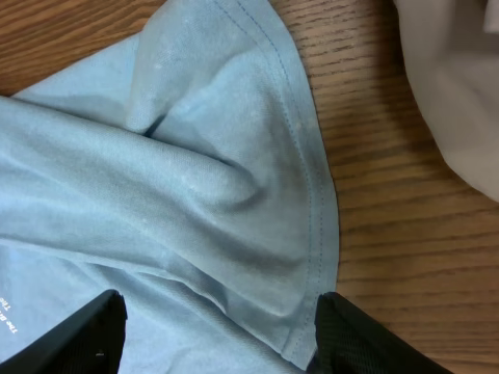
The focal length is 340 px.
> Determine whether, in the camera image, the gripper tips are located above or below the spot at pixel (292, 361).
above
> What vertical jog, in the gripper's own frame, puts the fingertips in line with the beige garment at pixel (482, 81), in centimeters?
up 5.8 centimeters
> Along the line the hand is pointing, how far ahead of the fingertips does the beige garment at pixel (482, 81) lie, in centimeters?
3.5 centimeters
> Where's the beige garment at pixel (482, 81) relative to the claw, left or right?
right
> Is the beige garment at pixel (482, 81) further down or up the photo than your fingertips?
up
